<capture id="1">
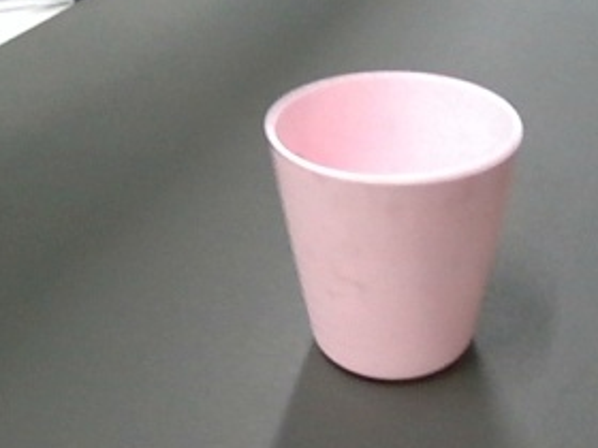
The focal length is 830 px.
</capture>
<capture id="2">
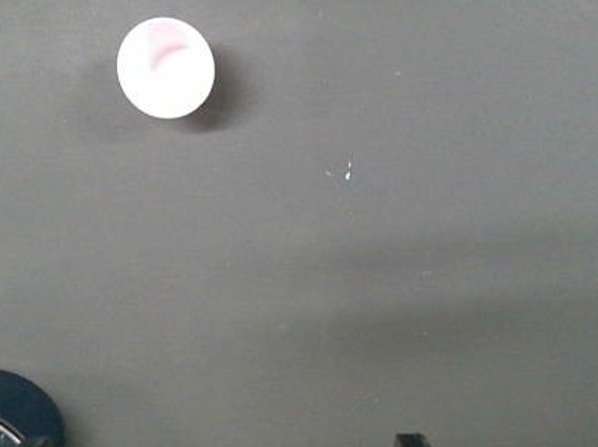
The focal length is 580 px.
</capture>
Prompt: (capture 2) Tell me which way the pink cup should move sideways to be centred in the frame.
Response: right

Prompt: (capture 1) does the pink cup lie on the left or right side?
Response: right

